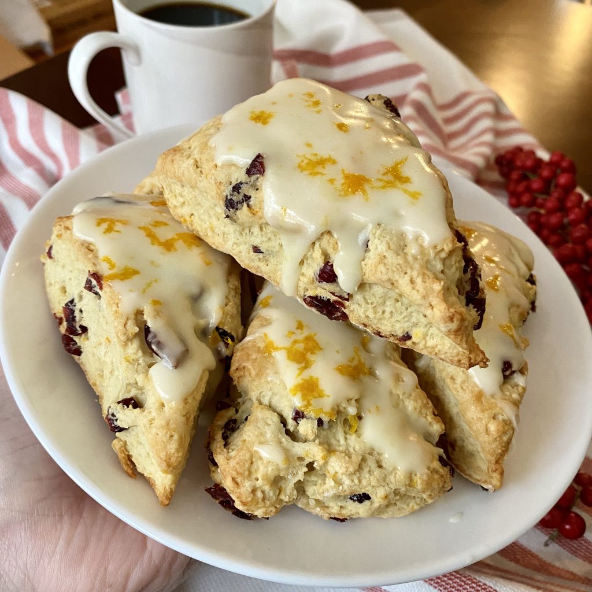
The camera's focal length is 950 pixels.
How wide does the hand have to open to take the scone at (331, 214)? 6.8 centimeters
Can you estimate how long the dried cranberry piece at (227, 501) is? 1.9 centimeters
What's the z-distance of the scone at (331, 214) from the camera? 29.6 centimeters
